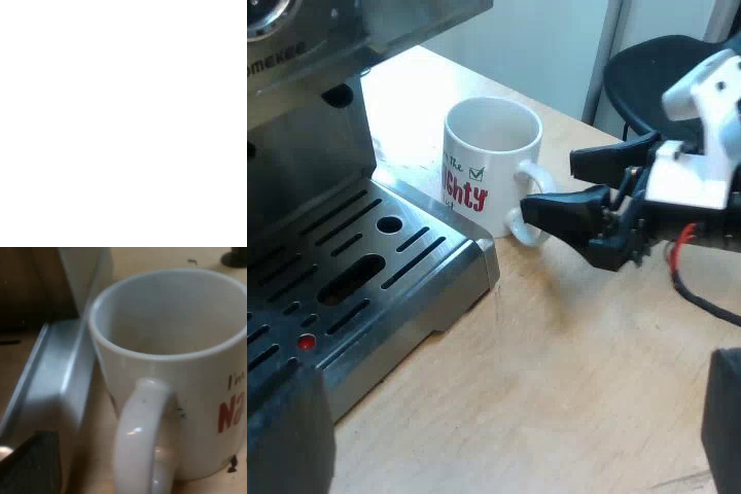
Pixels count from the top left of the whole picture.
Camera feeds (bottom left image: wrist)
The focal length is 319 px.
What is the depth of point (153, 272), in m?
0.189
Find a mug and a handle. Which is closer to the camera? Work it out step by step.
Mug: at (187, 347), depth ≈ 21.2 cm
Handle: at (140, 442), depth ≈ 12.1 cm
Compare the depths: 12.1 < 21.2
Closer: handle
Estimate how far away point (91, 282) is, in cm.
27.9
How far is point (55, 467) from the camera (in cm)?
10.4
